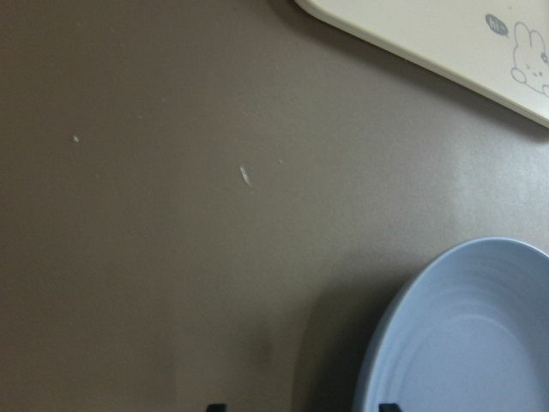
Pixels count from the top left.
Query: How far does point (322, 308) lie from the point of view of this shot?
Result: Maybe 202 millimetres.
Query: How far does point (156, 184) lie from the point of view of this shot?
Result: Maybe 177 millimetres.
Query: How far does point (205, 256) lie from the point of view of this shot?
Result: Maybe 180 millimetres.
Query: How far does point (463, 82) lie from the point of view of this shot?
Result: Maybe 286 millimetres.
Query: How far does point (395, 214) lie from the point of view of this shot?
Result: Maybe 237 millimetres.
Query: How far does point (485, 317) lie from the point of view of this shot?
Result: Maybe 239 millimetres.
